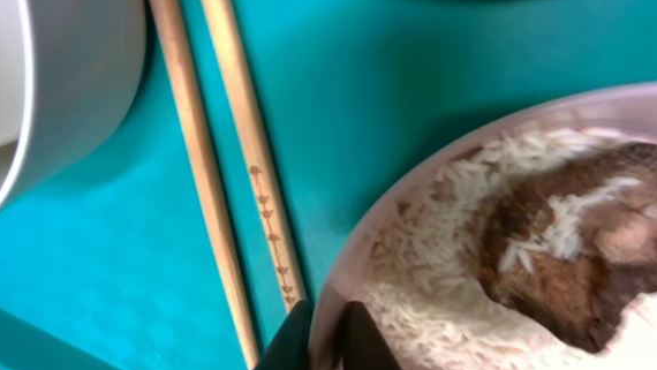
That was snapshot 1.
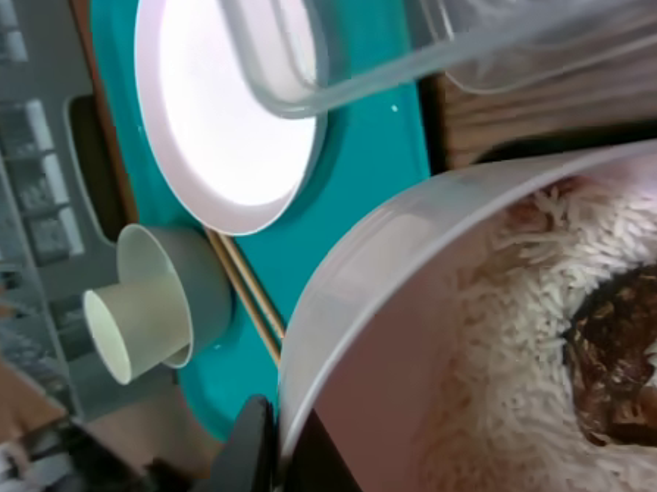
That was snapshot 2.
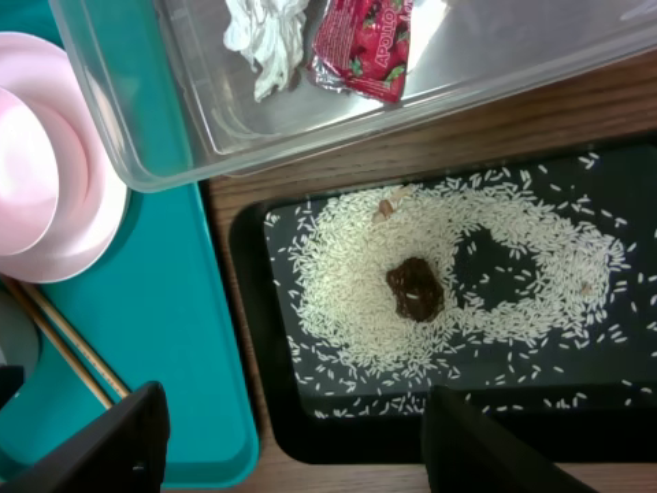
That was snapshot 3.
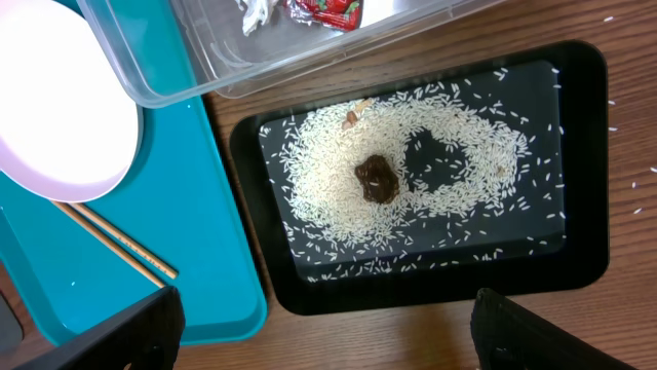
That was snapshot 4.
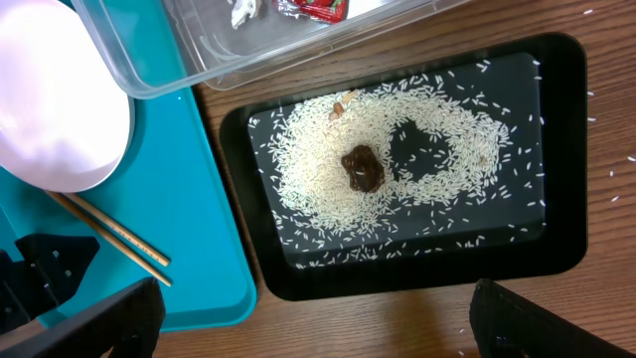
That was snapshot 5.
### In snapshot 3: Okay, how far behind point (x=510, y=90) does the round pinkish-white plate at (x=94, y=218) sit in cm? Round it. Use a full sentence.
The additional distance from the camera to the round pinkish-white plate at (x=94, y=218), beyond point (x=510, y=90), is 6 centimetres.

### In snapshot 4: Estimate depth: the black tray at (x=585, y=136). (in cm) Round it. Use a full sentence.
The image puts the black tray at (x=585, y=136) at a depth of 25 centimetres.

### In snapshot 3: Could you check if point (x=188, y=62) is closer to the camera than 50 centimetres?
Yes.

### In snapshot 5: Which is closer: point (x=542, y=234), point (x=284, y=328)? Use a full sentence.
Looking at point (x=542, y=234) and point (x=284, y=328), the camera sits closer to point (x=542, y=234).

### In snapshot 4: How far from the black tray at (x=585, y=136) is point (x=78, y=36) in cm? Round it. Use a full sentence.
The segment joining point (x=78, y=36) and the black tray at (x=585, y=136) has a length of 43 centimetres.

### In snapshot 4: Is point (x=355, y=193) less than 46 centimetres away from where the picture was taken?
Yes.

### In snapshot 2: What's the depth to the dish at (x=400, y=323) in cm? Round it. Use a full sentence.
The camera depth at the dish at (x=400, y=323) is 12 centimetres.

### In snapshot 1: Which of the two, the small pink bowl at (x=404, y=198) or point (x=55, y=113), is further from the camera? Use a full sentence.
Of the small pink bowl at (x=404, y=198) and point (x=55, y=113), the one sitting further away is the small pink bowl at (x=404, y=198).

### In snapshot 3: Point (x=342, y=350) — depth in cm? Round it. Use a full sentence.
Relative to the camera, point (x=342, y=350) sits at a depth of 32 centimetres.

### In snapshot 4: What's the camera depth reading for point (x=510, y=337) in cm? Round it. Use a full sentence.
The estimated depth of point (x=510, y=337) from the camera is 8 centimetres.

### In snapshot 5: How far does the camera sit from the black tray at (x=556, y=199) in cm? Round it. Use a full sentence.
The camera depth at the black tray at (x=556, y=199) is 27 centimetres.

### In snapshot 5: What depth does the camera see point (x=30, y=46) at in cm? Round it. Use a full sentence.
Seen from the camera, point (x=30, y=46) lies at a depth of 30 centimetres.

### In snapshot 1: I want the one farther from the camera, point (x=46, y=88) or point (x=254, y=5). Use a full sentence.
Checking point (x=46, y=88) against point (x=254, y=5), the farther from the camera turns out to be point (x=254, y=5).

